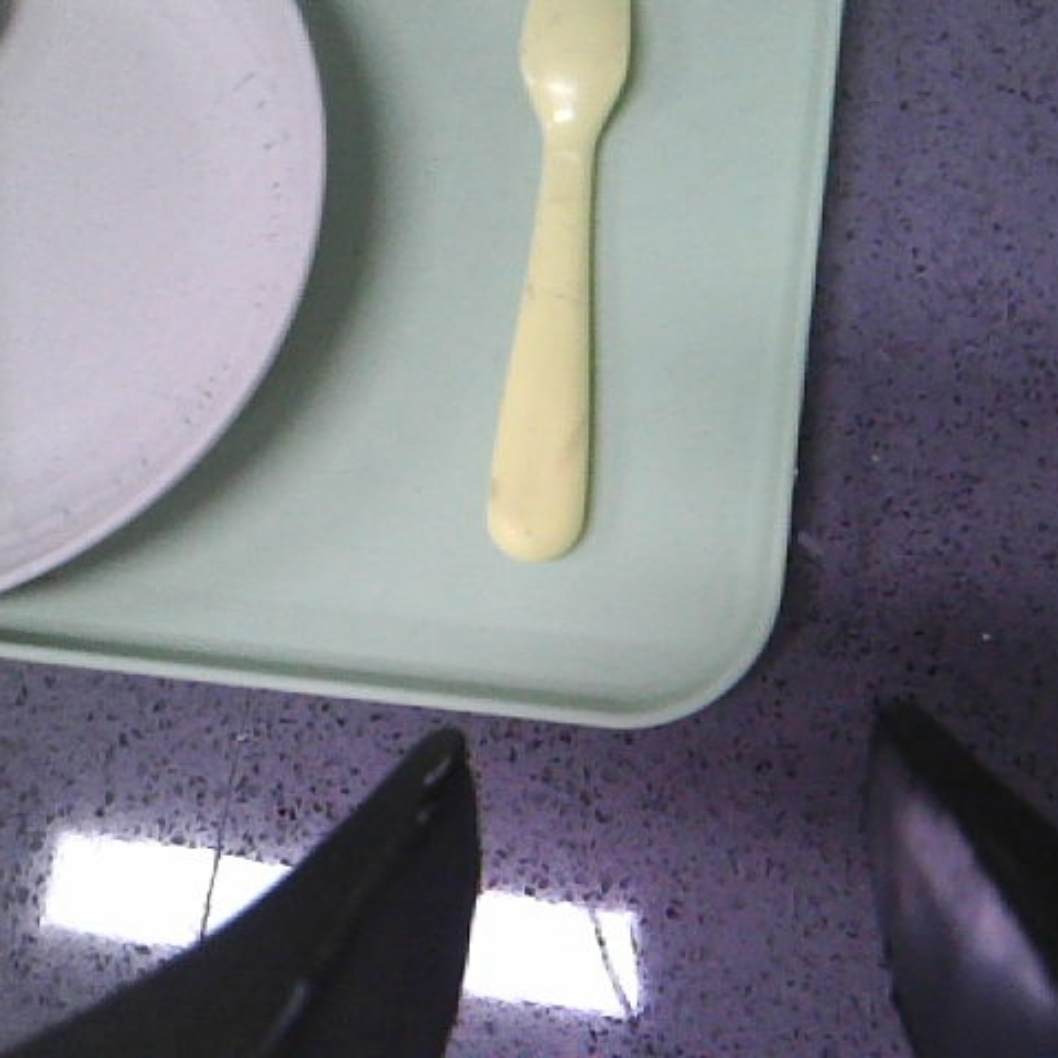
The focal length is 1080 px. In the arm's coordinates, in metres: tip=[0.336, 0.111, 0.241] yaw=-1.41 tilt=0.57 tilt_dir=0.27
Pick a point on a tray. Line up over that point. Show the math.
Tray: pixel (322, 560)
Spot straight below the gripper: (726, 767)
Error right in the image ≈ -0.091 m
Error up in the image ≈ 0.048 m
Image right, in the arm's axes = (cos(yaw), sin(yaw)) = (cos(-1.41), sin(-1.41)) = (0.160, -0.987)
Image up, in the arm's axes = (-sin(yaw), cos(yaw)) = (0.987, 0.160)
Move = error right * image right + error up * image up = -0.091 * (0.160, -0.987) + 0.048 * (0.987, 0.160) = (0.033, 0.097) m
New position = tip + move = (0.336, 0.111) + (0.033, 0.097) = (0.369, 0.208) m
Length of the move = sqrt(0.033^2 + 0.097^2) = 0.102 m
Lined up before the move (within 0.02 m)? 0.102 >= 0.02, so no
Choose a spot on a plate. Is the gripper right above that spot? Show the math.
Plate: pixel (146, 133)
Spot straight below the gripper: (726, 767)
Error right in the image ≈ -0.135 m
Error up in the image ≈ 0.153 m
Image right, in the arm's axes = (cos(yaw), sin(yaw)) = (cos(-1.41), sin(-1.41)) = (0.160, -0.987)
Image up, in the arm's axes = (-sin(yaw), cos(yaw)) = (0.987, 0.160)
Move = error right * image right + error up * image up = -0.135 * (0.160, -0.987) + 0.153 * (0.987, 0.160) = (0.129, 0.158) m
New position = tip + move = (0.336, 0.111) + (0.129, 0.158) = (0.465, 0.269) m
Length of the move = sqrt(0.129^2 + 0.158^2) = 0.204 m
Lined up (within 0.02 m)? 0.204 >= 0.02, so no
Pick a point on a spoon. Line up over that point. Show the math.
Spoon: pixel (571, 38)
Spot straight below the gripper: (726, 767)
Error right in the image ≈ -0.032 m
Error up in the image ≈ 0.173 m
Image right, in the arm's axes = (cos(yaw), sin(yaw)) = (cos(-1.41), sin(-1.41)) = (0.160, -0.987)
Image up, in the arm's axes = (-sin(yaw), cos(yaw)) = (0.987, 0.160)
Move = error right * image right + error up * image up = -0.032 * (0.160, -0.987) + 0.173 * (0.987, 0.160) = (0.166, 0.059) m
New position = tip + move = (0.336, 0.111) + (0.166, 0.059) = (0.502, 0.170) m
Length of the move = sqrt(0.166^2 + 0.059^2) = 0.176 m
Lined up before the move (within 0.02 m)? 0.176 >= 0.02, so no
